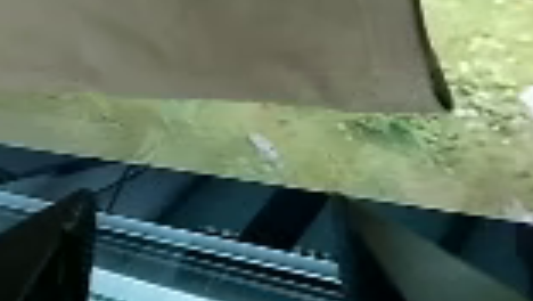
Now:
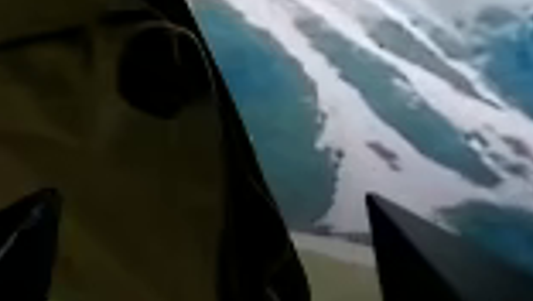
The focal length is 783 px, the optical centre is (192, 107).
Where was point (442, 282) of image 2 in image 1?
on the gripper
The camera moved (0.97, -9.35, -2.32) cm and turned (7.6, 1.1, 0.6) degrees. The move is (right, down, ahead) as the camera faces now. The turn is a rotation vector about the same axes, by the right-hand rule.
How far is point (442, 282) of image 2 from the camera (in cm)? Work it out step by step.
Match in image 1: it moves with the camera, so can't triangulate
Estimated depth ≈ 15.1 cm
